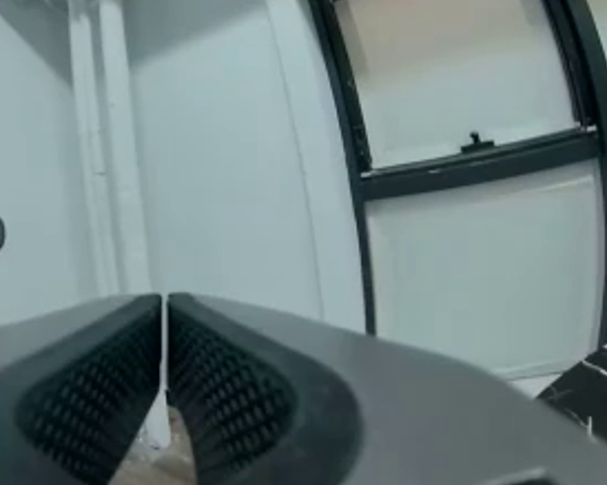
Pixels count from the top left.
Question: Compare the depth of point (300, 47) and point (165, 149). Which is farther?
Answer: Point (165, 149).

Question: Which one is deeper in the image, point (45, 131) or point (78, 300)?
Answer: Point (78, 300).

Question: depth of point (448, 118)
Answer: 1176 mm.

Question: Point (313, 295) — depth?
Answer: 1125 mm.

Question: How far away from the viewer does point (430, 215) sit?
Answer: 1259 mm.

